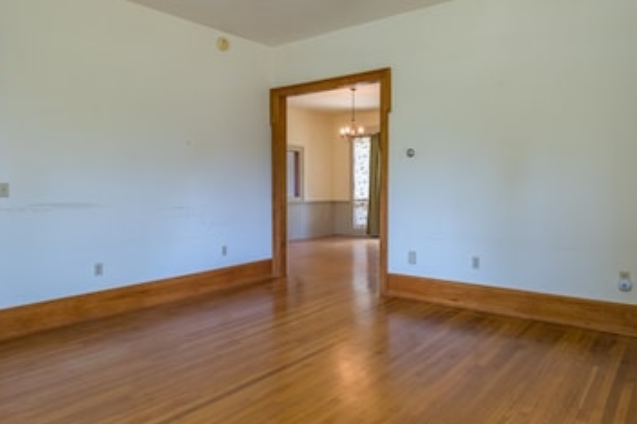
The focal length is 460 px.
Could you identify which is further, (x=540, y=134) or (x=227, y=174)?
(x=227, y=174)

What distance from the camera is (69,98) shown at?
3777 millimetres

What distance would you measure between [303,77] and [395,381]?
3.88 meters

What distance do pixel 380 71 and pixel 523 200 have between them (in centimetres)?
192

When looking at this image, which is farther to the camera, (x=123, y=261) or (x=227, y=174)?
(x=227, y=174)

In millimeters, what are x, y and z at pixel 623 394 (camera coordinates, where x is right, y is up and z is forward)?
(1678, -1002, 2851)

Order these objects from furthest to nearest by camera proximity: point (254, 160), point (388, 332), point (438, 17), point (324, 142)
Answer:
point (324, 142), point (254, 160), point (438, 17), point (388, 332)

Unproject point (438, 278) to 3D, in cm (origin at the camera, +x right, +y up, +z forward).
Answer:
(116, -64, 479)

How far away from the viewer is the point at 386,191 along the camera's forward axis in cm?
502

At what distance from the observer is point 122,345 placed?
11.2ft

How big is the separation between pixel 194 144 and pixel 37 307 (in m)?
2.24

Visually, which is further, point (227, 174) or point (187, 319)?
point (227, 174)

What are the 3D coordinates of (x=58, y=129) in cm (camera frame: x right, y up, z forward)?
(-224, 71, 372)

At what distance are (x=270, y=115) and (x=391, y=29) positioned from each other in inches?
72.4

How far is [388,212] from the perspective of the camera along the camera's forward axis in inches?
198

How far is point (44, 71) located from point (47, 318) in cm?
207

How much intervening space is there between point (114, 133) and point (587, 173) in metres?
4.12

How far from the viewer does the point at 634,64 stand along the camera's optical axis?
3765 mm

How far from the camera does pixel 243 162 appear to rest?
5.59m

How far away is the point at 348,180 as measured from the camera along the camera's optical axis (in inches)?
436

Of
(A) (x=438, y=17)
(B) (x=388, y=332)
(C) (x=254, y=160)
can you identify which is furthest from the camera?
(C) (x=254, y=160)

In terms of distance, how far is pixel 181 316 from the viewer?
13.8ft

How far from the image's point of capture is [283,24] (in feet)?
16.3
